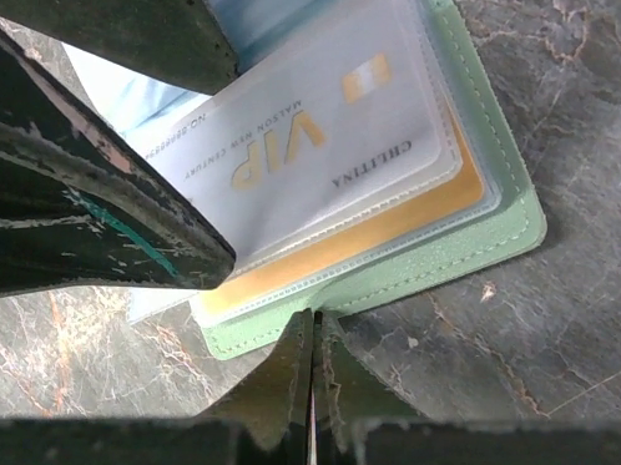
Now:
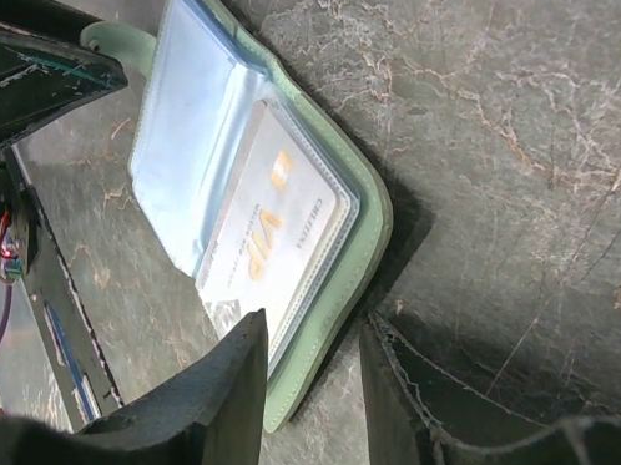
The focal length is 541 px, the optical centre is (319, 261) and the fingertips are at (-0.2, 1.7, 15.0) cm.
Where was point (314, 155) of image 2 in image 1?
[438, 89]
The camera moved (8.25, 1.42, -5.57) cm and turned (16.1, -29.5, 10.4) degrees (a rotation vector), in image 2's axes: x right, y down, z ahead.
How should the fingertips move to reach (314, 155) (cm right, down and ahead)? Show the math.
In image 1: (438, 89)
Lens distortion: small
Without the rotation = (438, 89) rotated by (-16.1, 29.5, -10.4) degrees = (752, 173)
Parallax in x = 752 − 314 = 438 px
Pixels from centre = 752 − 319 = 433 px
Depth = (focal length × move right − pixels from centre × move ahead) / parallax = (541 × 8.25 − 433 × (-5.57)) / 438 = (4463.25 − (-2411.81)) / 438 = 6875.06 / 438 = 15.7 cm
Right of the camera = (x − centre x) × depth / focal length = (314 − 319) × 15.7 / 541 = -0.1 cm
Down from the camera = (y − centre y) × depth / focal length = (155 − 261) × 15.7 / 541 = -3.1 cm
Offset = (right, down, depth) − fingertips = (-0.1, -3.1, 15.7) − (-0.2, 1.7, 15.0) = (0.1, -4.8, 0.7) cm
Would closing now pinch that exact spot? no
